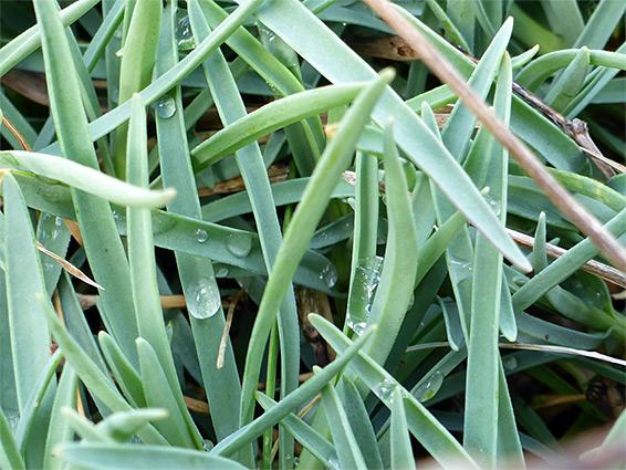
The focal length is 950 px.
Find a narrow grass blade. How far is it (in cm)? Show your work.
Location: (196, 262)
Opposite edges: (166, 7), (249, 461)
Size in the image = sqrt((249 - 166)^2 + (461 - 7)^2) = 462 px
Physical size: about 6.8 cm
Distance from the camera = focal length * physical size / size in the image = 950 * 6.8 / 462 = 14.0 cm
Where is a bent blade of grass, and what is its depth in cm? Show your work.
Location: (259, 204)
Opposite edges: (196, 1), (282, 466)
Size in the image = sqrt((282 - 196)^2 + (466 - 1)^2) = 473 px
Physical size: about 6.9 cm
Distance from the camera = focal length * physical size / size in the image = 950 * 6.9 / 473 = 13.9 cm
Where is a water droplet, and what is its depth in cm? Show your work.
Location: (363, 292)
Opposite edges: (354, 331), (372, 257)
Size in the image = sqrt((372 - 354)^2 + (331 - 257)^2) = 76 px
Physical size: about 1.1 cm
Distance from the camera = focal length * physical size / size in the image = 950 * 1.1 / 76 = 13.8 cm
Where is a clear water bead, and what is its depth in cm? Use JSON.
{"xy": [202, 299], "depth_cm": 13.6}
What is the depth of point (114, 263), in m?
0.13
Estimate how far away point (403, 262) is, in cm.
11.5
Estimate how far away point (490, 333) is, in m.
0.12
